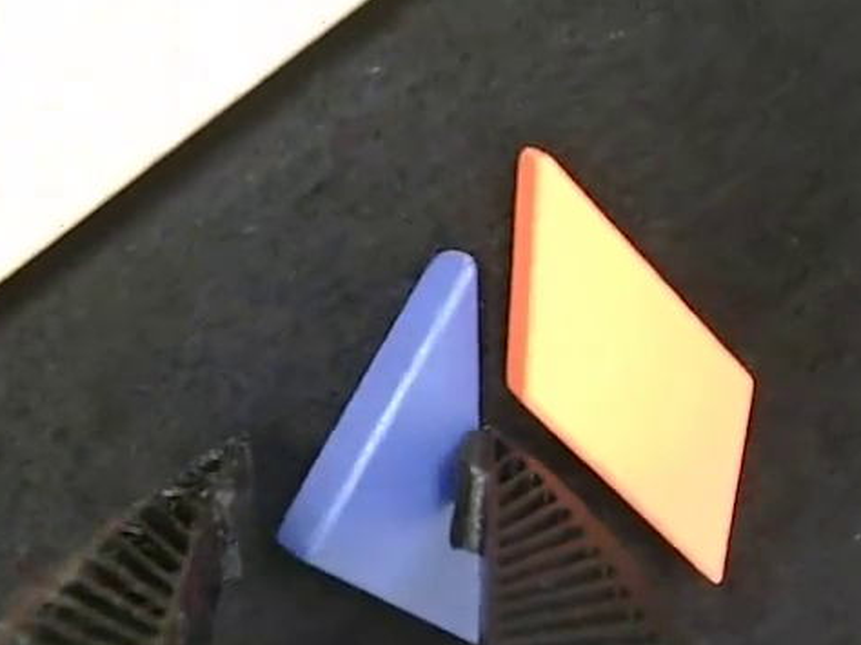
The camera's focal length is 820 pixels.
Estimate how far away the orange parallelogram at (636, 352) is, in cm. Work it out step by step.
True size ≈ 2.6 cm
Opposite edges: (552, 430), (687, 306)
Size in pixels = √((687 − 552)² + (430 − 306)²) = 183 px
Distance = focal length × true size / size in pixels = 820 × 2.6 / 183 = 11.7 cm
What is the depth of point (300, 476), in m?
0.126
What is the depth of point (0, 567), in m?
0.127
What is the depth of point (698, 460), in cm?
12.6
